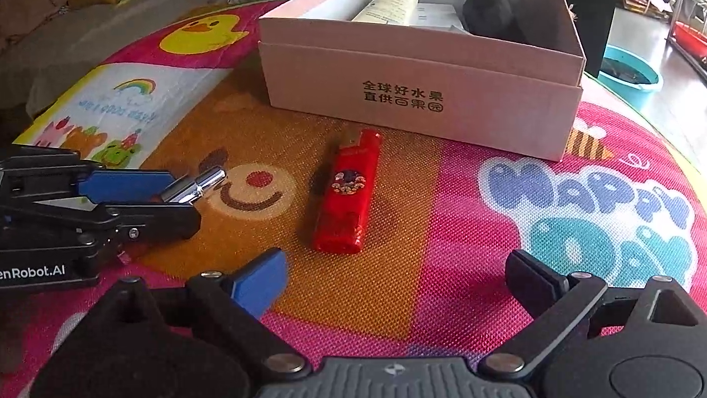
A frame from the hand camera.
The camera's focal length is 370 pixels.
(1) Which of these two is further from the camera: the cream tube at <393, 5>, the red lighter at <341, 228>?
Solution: The cream tube is deeper.
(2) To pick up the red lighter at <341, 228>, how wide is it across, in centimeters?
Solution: roughly 2 centimeters
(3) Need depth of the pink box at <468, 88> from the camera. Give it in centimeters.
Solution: The pink box at <468, 88> sits about 20 centimeters away.
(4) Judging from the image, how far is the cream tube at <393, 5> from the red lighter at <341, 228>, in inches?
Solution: Estimated: 8 inches.
